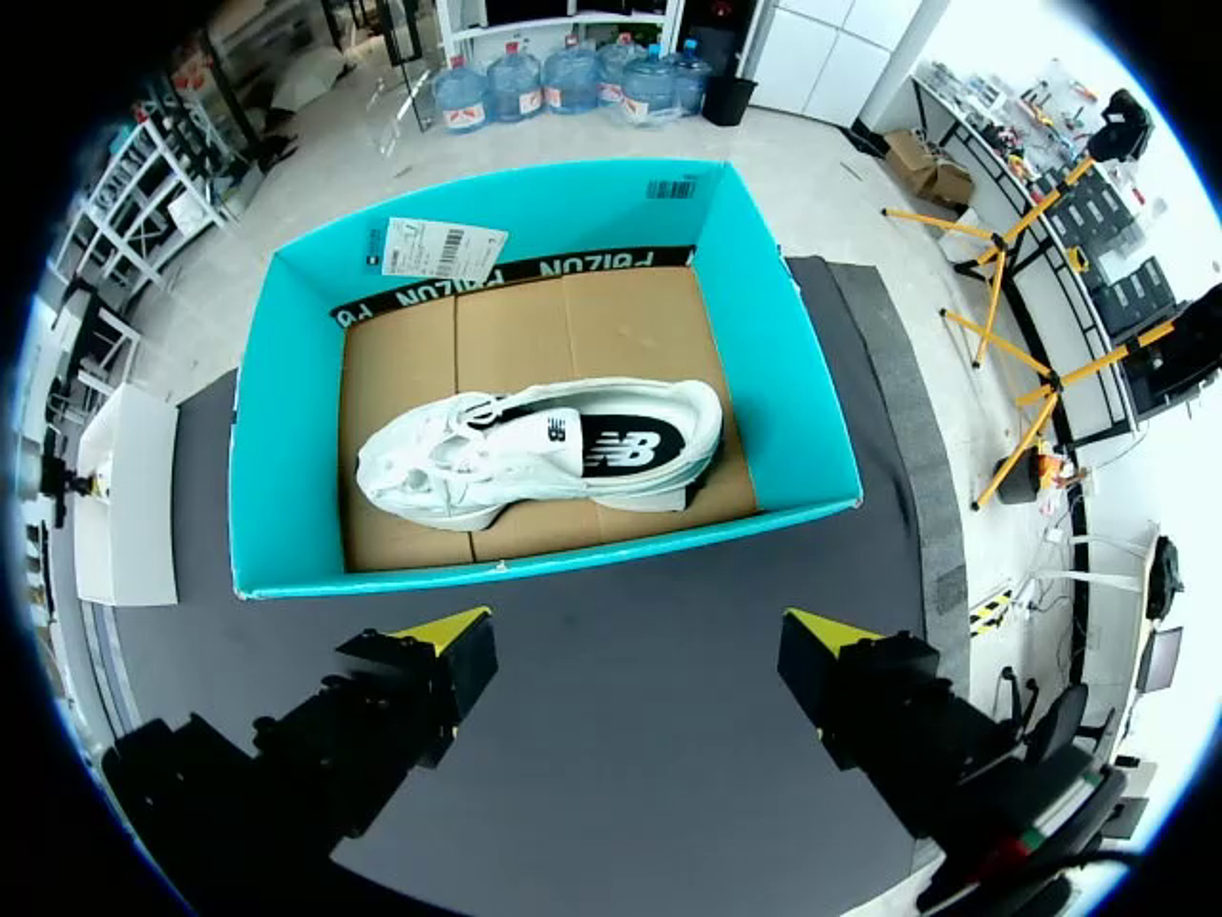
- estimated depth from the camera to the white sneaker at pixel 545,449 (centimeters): 25
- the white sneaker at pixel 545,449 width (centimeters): 8
